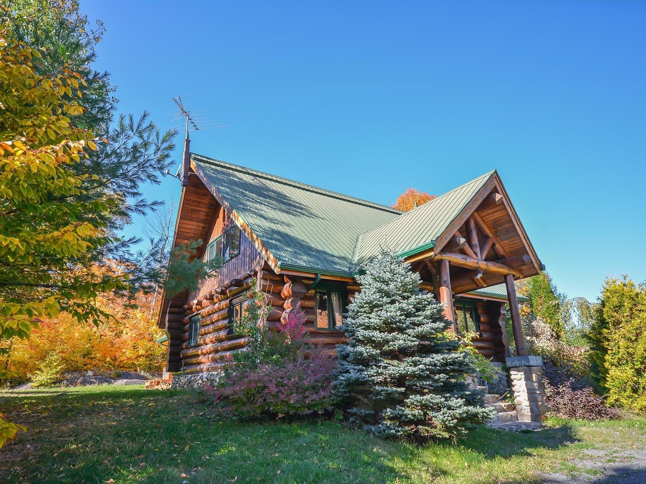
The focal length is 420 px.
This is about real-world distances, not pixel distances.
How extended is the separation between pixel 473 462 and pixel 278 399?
11.9ft

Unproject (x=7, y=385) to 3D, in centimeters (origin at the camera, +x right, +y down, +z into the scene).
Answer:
(-1531, 698, 2060)

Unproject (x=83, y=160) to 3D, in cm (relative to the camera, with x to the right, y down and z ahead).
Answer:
(-513, -175, 909)

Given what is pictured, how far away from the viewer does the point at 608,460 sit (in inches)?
304

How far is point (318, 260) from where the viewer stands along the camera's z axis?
12.0 metres

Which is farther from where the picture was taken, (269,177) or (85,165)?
(269,177)

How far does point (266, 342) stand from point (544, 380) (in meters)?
9.08

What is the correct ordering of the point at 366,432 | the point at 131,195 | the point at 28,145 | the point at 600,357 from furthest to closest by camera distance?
the point at 600,357
the point at 131,195
the point at 366,432
the point at 28,145

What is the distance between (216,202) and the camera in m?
17.1

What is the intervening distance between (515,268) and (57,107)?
13095mm

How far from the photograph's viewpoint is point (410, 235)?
12.4 m

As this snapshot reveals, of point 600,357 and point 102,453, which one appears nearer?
point 102,453

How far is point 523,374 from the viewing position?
12.0 metres

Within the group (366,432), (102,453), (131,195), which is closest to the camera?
(102,453)

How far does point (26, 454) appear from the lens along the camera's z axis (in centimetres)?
662

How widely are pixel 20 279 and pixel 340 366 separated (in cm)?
636

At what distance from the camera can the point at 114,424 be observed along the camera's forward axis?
330 inches

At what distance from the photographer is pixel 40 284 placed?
7.11 m

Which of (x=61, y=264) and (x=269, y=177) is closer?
(x=61, y=264)

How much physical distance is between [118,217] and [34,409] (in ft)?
17.2

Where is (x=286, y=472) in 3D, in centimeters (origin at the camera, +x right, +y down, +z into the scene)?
(-52, 328, 601)

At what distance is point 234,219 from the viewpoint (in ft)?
42.9

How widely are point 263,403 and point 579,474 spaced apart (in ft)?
18.4
